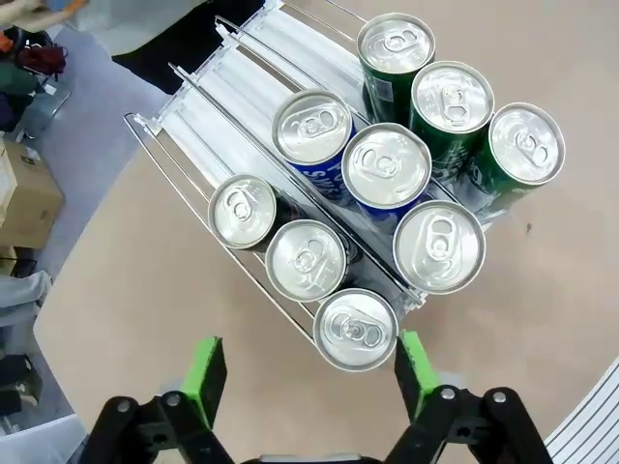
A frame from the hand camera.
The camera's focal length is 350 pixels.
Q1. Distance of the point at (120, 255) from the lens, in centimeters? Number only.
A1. 41

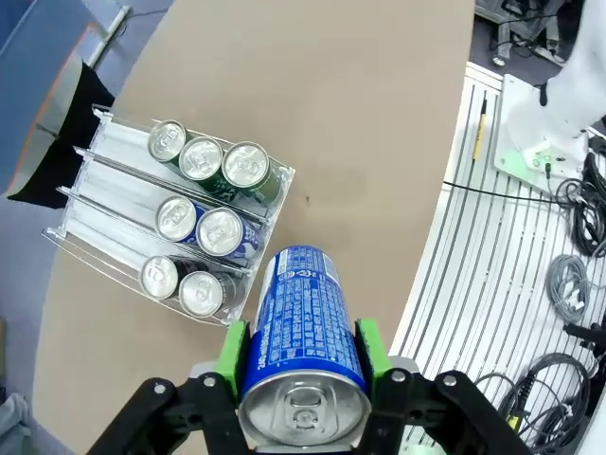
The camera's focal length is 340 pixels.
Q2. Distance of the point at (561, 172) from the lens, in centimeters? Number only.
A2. 58

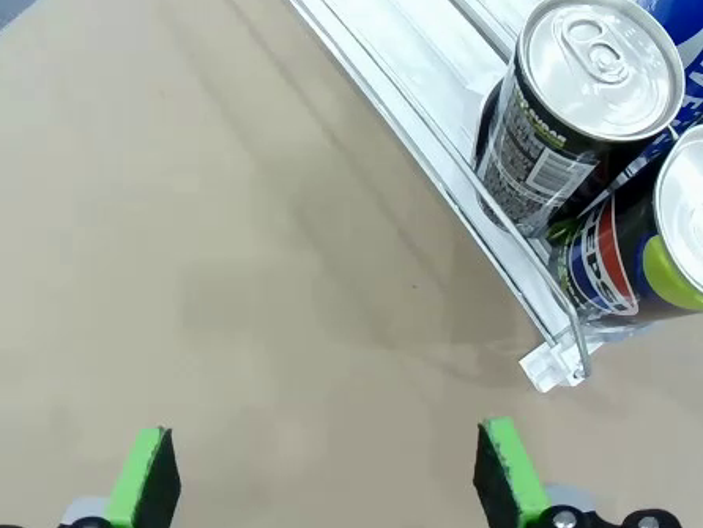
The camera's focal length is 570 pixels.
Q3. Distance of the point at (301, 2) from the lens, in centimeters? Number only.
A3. 29

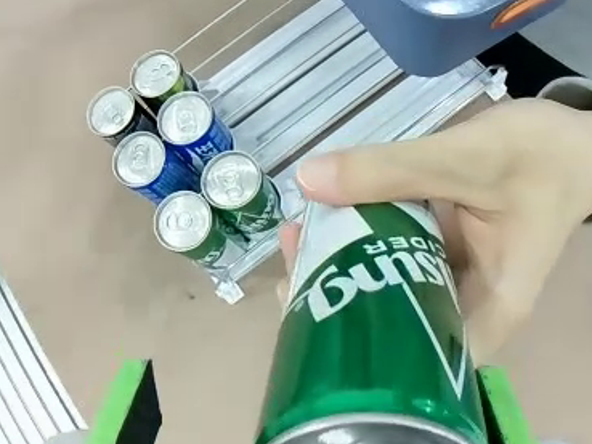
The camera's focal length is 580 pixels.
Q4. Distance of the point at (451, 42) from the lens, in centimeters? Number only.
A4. 35

